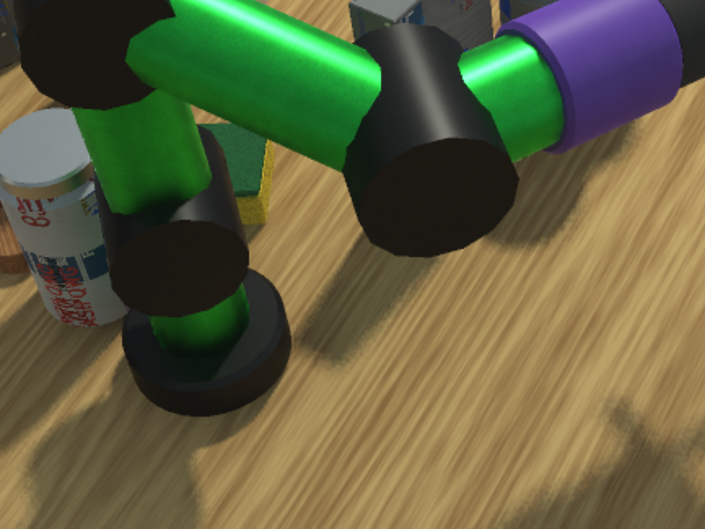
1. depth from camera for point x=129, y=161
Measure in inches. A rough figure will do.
33 inches
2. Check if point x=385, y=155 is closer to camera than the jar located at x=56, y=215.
Yes
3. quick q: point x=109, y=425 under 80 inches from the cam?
Yes
